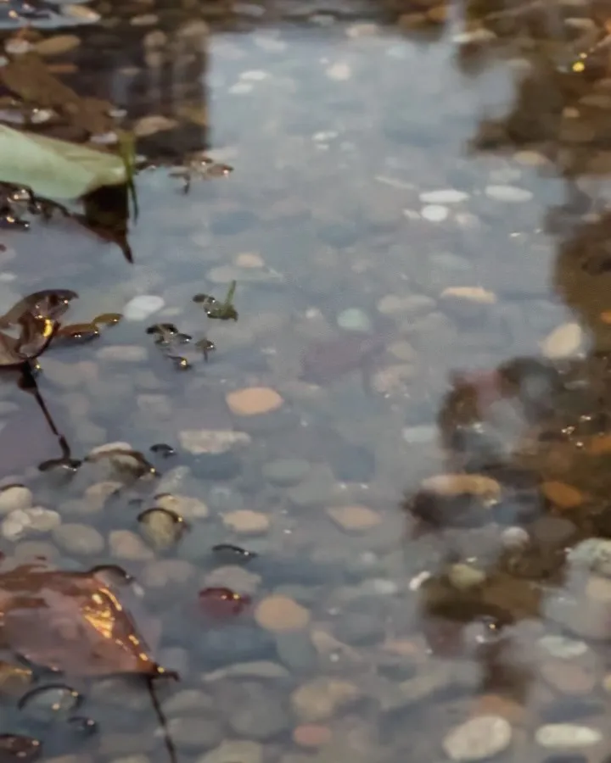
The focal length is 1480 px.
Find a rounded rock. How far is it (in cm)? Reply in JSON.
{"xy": [254, 401], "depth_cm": 64.9}
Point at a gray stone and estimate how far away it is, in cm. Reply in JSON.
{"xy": [249, 671], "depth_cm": 53.6}
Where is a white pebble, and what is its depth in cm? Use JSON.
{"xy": [567, 735], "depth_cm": 51.8}
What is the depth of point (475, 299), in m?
0.712
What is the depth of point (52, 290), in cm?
71.3
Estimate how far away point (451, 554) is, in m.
0.578
